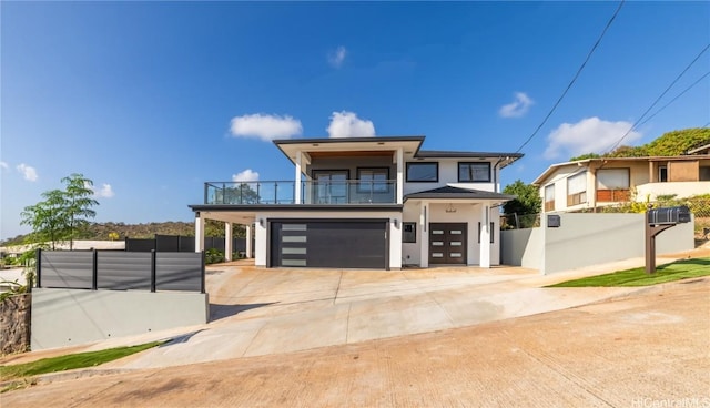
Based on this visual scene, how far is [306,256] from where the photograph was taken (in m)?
14.9

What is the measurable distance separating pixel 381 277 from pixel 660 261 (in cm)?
847

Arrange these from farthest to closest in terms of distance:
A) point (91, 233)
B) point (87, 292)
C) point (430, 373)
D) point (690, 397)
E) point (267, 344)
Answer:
point (91, 233), point (87, 292), point (267, 344), point (430, 373), point (690, 397)

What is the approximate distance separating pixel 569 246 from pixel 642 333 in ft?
22.1

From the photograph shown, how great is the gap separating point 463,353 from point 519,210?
17.6 m

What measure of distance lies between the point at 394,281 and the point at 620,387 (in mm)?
8454

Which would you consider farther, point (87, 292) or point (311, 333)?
point (87, 292)

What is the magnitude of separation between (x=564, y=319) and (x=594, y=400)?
3.06m

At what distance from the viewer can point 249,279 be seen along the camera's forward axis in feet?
40.1

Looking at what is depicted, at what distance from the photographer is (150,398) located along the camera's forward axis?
12.6 ft

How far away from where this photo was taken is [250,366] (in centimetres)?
473

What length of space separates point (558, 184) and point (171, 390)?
94.0ft

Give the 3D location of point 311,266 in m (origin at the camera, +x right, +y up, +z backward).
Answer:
(-2.00, -2.86, -14.77)

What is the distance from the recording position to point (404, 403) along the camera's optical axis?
3.23 m

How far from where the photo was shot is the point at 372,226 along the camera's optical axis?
14695 mm

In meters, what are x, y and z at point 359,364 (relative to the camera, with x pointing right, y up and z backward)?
(0.07, -2.19, -4.42)

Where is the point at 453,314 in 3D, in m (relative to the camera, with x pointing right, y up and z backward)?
(2.08, -2.34, -6.85)

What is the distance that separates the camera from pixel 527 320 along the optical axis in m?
5.92

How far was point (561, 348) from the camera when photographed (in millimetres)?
4262

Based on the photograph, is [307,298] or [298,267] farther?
[298,267]

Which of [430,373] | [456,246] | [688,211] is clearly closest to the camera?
[430,373]

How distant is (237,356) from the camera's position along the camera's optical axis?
5.40m

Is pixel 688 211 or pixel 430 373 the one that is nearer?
pixel 430 373
